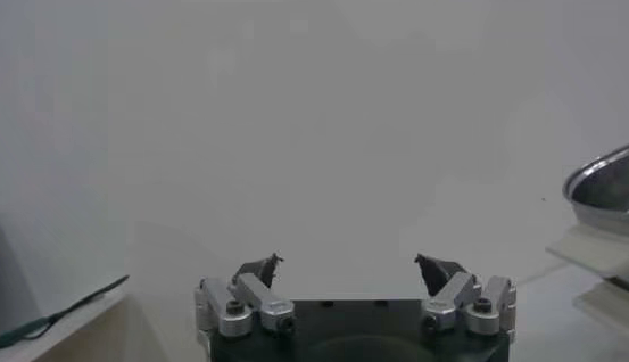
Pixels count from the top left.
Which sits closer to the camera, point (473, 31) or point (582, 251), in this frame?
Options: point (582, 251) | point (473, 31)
point (582, 251)
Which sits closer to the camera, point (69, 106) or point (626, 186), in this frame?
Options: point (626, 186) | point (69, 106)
point (626, 186)
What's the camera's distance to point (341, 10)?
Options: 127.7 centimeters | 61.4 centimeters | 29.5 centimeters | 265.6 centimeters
61.4 centimeters
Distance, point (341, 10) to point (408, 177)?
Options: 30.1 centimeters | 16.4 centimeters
30.1 centimeters
